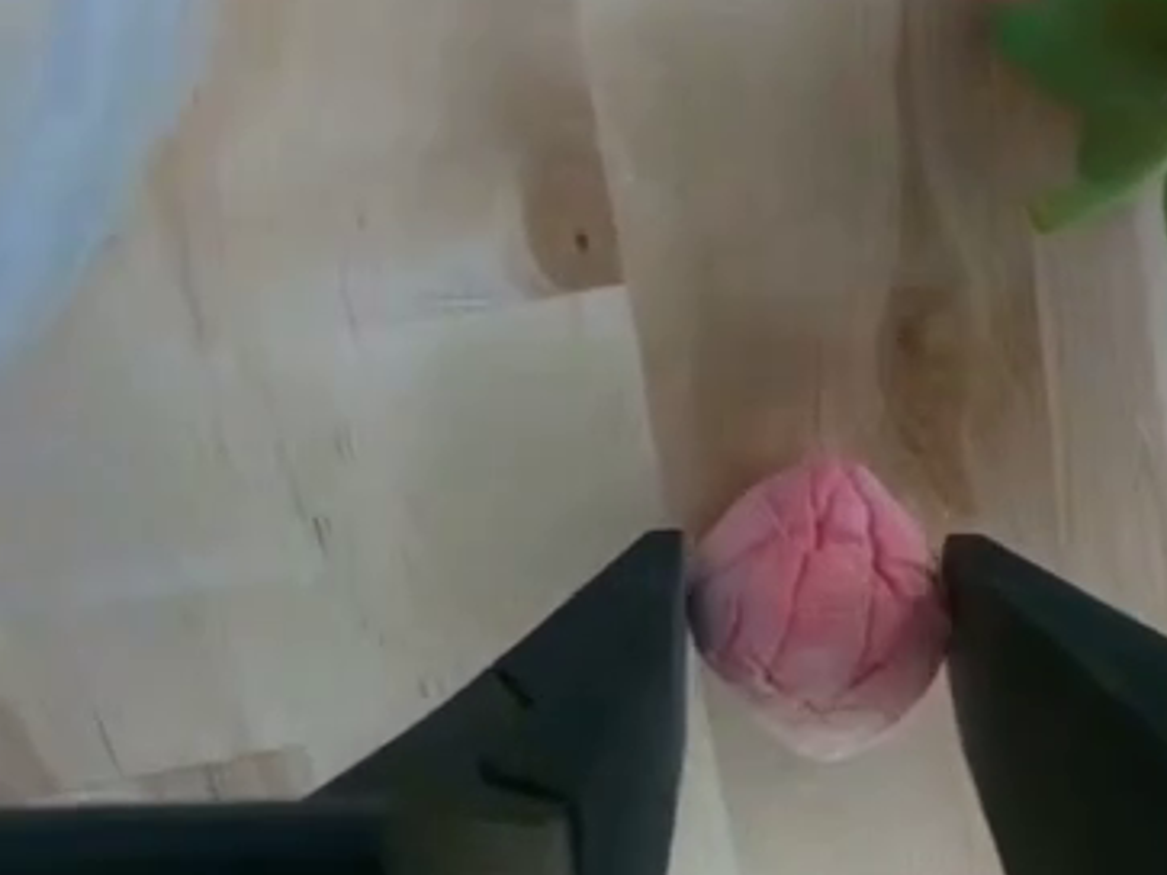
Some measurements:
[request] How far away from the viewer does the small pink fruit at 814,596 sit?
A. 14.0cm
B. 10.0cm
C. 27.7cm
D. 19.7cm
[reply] B.
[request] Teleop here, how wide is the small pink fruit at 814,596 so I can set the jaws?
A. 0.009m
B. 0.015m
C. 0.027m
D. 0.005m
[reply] C.
